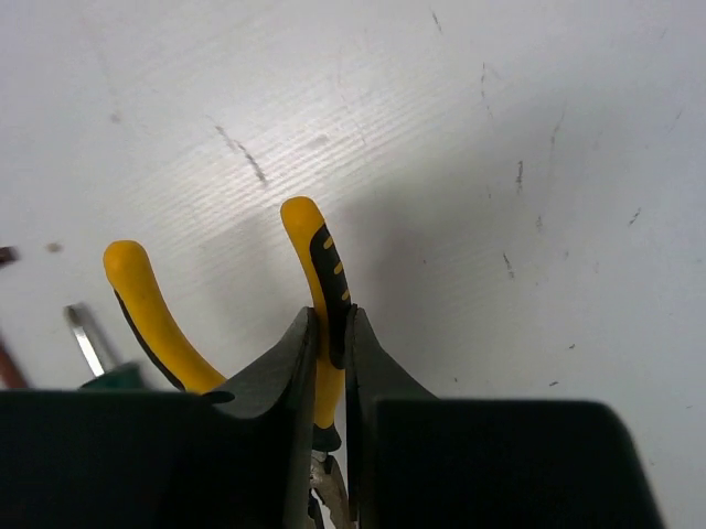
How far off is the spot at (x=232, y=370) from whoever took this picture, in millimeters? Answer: around 230mm
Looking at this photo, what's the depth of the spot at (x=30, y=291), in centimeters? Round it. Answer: around 22cm
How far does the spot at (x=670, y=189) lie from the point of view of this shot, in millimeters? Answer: around 206mm
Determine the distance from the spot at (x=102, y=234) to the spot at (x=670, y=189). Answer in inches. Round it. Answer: around 11in
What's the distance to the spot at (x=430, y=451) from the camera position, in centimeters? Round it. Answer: around 3cm
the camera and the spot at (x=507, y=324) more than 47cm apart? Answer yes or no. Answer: no
